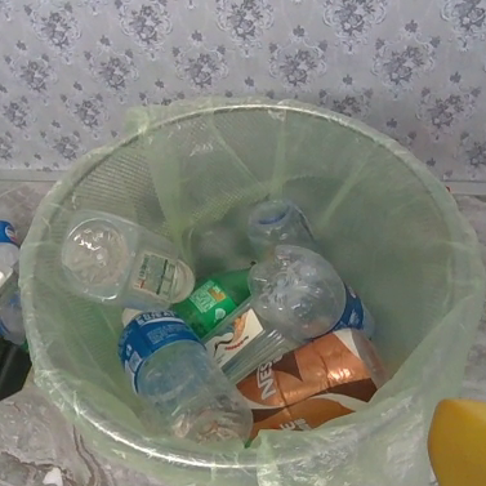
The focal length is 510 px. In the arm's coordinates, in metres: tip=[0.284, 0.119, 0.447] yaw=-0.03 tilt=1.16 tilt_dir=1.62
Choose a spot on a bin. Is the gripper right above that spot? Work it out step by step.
Bin: pixel (446, 250)
Going straight down, the gripper lands: below the picture
Offset right in the picture ≈ 0.123 m
Offset up in the picture ≈ 0.139 m
Picture right, in the arm's axes = (cos(yaw), sin(yaw)) = (cos(-0.03), sin(-0.03)) = (1.000, -0.030)
Picture up, in the arm's axes = (-sin(yaw), cos(yaw)) = (0.030, 1.000)
Move = offset right · picture right + offset up · picture up = 0.123 · (1.000, -0.030) + 0.139 · (0.030, 1.000) = (0.127, 0.135) m
Target = tip + move = (0.284, 0.119) + (0.127, 0.135) = (0.411, 0.254) m
Length of the move = √(0.127² + 0.135²) = 0.185 m
Lined up (within 0.02 m)? 0.185 ≥ 0.02, so no
